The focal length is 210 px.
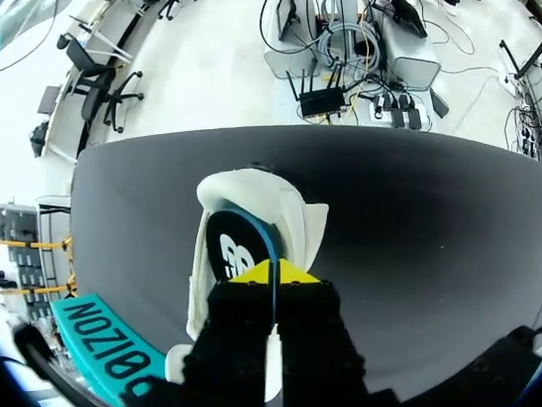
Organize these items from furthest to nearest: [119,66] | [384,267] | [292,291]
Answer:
[119,66]
[384,267]
[292,291]

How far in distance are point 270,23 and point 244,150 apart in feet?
2.994

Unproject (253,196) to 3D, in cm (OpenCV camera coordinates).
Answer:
(-1.0, -0.4, 11.2)

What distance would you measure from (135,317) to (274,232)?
39.4cm

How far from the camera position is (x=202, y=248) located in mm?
151

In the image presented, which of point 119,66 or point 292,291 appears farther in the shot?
point 119,66

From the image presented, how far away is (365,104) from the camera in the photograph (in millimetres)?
779

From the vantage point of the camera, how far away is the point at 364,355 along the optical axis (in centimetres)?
17.9

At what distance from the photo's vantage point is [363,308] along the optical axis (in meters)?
0.186

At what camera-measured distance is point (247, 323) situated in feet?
0.227

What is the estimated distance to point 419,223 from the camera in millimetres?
171

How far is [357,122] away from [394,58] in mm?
337

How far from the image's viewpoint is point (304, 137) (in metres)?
0.216

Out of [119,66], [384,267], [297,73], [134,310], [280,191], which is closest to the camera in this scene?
[280,191]

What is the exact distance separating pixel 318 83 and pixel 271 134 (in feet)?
2.632

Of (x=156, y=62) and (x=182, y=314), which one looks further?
(x=156, y=62)

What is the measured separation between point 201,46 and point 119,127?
112.8 cm

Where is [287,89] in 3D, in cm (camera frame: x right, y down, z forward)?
(8.3, -55.2, 91.2)

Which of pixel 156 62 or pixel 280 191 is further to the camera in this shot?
pixel 156 62

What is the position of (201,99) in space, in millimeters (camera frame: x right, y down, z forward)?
(-481, -705, 1255)

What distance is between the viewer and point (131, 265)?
0.308 metres

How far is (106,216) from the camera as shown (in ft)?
1.137

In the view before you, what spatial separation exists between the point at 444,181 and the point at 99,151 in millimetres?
663
